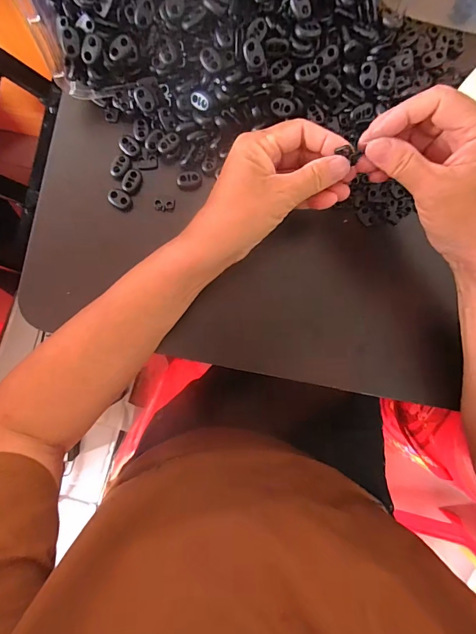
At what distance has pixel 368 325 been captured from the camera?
37.0cm

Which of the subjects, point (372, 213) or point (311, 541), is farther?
point (372, 213)

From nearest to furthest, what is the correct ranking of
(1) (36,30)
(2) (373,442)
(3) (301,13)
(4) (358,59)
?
(1) (36,30), (3) (301,13), (4) (358,59), (2) (373,442)

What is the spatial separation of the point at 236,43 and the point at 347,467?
0.490 metres

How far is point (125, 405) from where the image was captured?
611 millimetres

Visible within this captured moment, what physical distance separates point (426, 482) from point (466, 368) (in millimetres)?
887

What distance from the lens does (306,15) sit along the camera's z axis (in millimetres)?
308

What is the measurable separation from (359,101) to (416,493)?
1.063m

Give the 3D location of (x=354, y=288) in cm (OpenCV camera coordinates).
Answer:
(11.0, -2.7, 37.3)

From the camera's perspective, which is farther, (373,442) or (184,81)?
(373,442)

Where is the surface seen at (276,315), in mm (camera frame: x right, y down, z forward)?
(37, -1, 393)

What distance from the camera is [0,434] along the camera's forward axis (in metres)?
0.258

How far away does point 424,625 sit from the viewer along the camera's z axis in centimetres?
22.4

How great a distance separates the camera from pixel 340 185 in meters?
0.292

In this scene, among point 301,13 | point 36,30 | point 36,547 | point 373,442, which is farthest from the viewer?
point 373,442

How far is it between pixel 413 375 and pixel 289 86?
0.279 m

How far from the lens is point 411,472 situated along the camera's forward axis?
108.7cm

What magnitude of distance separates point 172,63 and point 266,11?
0.085 m

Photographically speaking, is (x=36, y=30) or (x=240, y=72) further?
(x=240, y=72)

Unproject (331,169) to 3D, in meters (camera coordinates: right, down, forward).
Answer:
(0.065, -0.105, 0.277)

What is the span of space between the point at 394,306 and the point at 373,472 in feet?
0.835

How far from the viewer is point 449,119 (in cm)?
25.1

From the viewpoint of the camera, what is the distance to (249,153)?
267 millimetres
